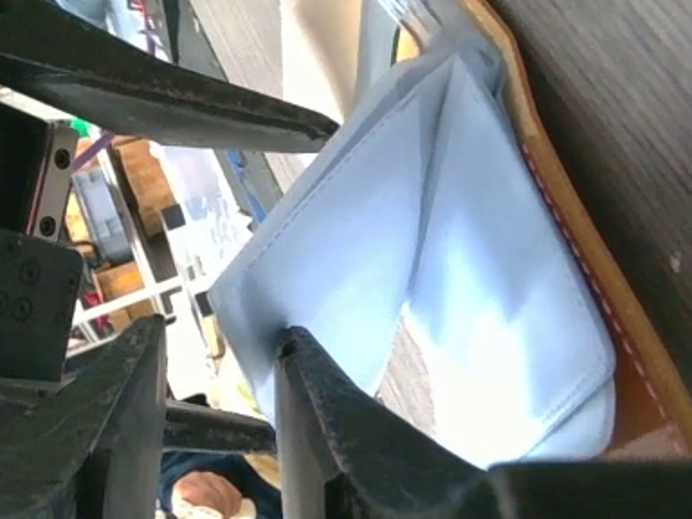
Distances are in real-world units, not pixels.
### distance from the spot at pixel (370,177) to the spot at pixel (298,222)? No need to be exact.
15 millimeters

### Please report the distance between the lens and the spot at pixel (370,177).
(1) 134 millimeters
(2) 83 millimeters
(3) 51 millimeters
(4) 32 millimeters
1

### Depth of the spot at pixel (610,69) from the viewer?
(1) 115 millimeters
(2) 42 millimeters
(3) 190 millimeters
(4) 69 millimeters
1

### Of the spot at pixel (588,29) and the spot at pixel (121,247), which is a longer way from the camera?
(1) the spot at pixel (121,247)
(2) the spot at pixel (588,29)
1

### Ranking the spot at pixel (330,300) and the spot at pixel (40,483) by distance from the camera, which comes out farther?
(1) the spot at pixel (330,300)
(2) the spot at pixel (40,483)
1

